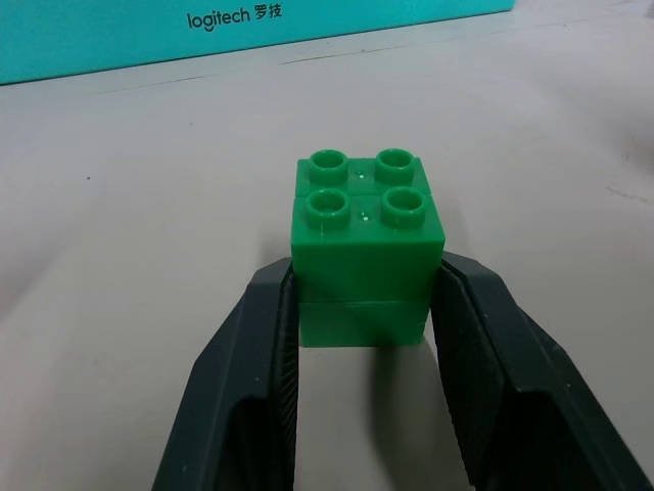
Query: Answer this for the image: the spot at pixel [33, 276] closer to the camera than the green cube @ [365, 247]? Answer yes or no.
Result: no
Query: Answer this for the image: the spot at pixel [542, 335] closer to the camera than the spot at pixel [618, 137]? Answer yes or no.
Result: yes
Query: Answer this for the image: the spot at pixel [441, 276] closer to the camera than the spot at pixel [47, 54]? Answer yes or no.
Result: yes
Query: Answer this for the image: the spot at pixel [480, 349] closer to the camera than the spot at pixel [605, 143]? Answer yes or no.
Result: yes
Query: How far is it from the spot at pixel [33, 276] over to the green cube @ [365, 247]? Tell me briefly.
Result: 10.0 cm
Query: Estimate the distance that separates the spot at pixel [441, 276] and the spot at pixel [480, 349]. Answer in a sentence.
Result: I'd say 2.1 cm.
